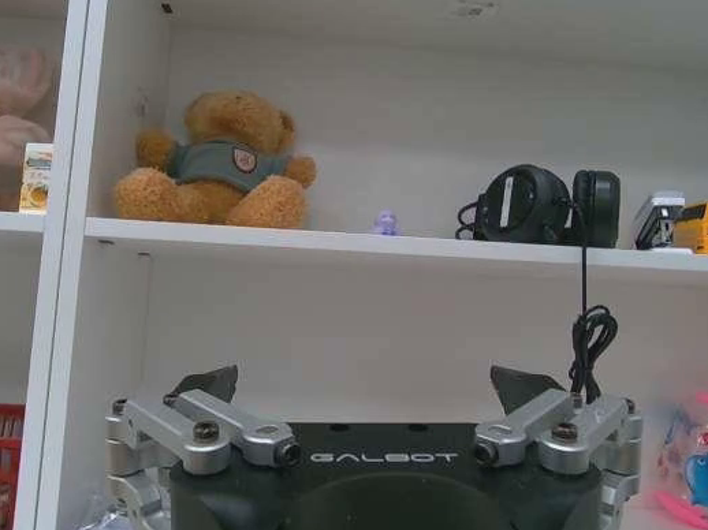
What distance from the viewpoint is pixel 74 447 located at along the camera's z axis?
52.5cm

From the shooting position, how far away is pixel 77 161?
0.52 metres

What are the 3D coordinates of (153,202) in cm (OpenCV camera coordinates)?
(-20.2, -6.3, 53.3)

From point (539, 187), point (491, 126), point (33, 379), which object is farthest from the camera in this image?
point (491, 126)

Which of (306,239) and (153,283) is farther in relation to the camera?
(153,283)

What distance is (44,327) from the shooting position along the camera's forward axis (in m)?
0.50

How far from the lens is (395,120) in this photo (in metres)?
0.80

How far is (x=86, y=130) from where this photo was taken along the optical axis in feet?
1.71

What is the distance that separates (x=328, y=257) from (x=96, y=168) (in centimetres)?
26.1

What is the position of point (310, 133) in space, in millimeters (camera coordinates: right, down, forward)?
(-64, -195, 786)

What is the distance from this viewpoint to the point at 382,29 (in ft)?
2.49

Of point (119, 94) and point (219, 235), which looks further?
point (119, 94)

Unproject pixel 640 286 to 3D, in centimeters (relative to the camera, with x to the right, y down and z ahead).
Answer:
(42.9, 3.2, 81.2)

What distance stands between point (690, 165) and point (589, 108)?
0.18 meters

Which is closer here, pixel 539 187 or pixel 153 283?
pixel 539 187

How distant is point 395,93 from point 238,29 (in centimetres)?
25.1

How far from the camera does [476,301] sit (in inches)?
30.98

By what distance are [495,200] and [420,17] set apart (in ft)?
0.95

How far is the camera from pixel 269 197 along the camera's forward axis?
1.863 ft

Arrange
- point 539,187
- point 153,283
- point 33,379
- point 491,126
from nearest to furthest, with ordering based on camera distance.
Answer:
point 33,379 < point 539,187 < point 153,283 < point 491,126

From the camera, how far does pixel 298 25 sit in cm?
75.9

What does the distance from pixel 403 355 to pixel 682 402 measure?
1.396 ft

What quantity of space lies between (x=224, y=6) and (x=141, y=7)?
0.12m
